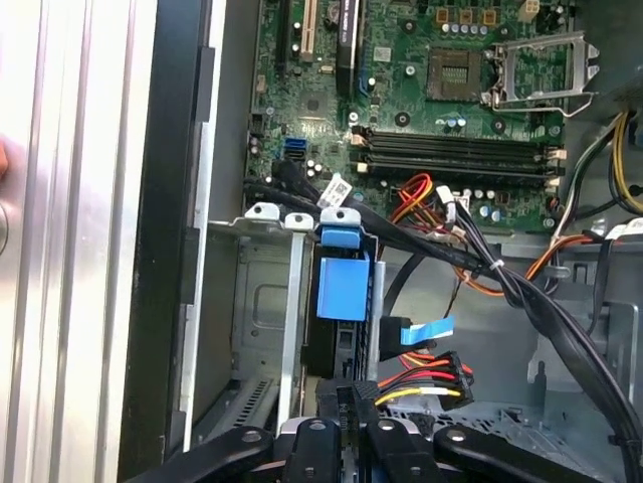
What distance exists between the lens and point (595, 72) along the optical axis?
280 millimetres

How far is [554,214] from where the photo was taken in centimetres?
30.3

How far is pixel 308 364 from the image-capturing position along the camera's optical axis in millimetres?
178

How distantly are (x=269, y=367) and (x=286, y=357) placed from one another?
6.38 inches

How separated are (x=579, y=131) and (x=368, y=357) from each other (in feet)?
0.90

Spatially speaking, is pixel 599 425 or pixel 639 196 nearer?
pixel 599 425

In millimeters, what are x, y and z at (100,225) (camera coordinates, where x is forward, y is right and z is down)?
(344, -189, -17)

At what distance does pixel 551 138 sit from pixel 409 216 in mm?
145

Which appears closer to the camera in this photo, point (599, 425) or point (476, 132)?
point (599, 425)

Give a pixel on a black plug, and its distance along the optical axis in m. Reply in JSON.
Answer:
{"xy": [442, 365], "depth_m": 0.189}

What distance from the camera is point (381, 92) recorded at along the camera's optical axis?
1.040 ft

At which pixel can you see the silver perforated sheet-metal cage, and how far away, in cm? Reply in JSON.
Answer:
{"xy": [256, 303], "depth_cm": 33.0}

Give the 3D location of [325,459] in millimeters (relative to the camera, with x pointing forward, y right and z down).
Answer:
(93, 1, 50)

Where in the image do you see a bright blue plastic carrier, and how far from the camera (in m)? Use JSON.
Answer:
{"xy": [342, 290], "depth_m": 0.174}

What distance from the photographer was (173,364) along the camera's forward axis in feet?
0.53

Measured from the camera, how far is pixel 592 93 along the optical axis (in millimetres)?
284

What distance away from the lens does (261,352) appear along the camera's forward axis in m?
0.33

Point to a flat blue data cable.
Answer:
[427, 330]

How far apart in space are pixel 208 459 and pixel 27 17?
0.43m

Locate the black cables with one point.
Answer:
[482,264]

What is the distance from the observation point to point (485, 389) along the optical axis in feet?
1.07

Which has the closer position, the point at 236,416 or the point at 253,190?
the point at 236,416
